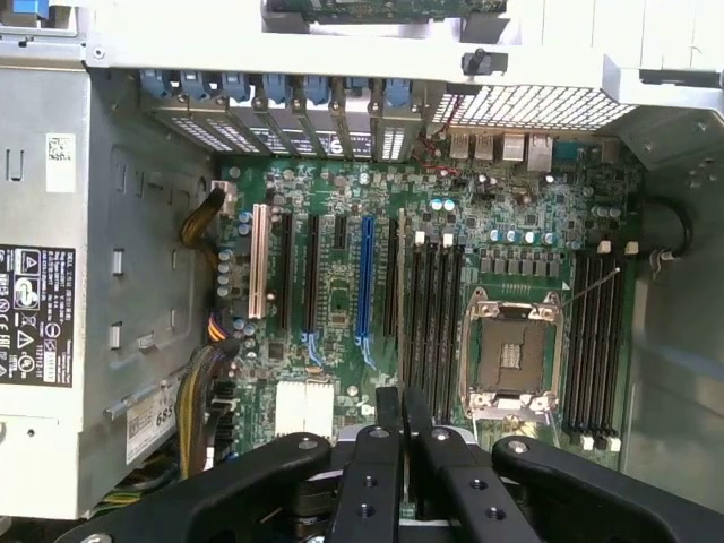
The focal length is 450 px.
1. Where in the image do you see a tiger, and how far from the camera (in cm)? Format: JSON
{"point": null, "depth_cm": null}
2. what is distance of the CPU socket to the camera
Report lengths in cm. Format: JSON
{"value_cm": 34.2}
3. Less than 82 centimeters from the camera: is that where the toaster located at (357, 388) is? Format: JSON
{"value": null}
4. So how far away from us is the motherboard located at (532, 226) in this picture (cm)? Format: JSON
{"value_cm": 33.8}
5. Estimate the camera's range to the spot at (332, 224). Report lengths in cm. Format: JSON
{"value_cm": 34.1}
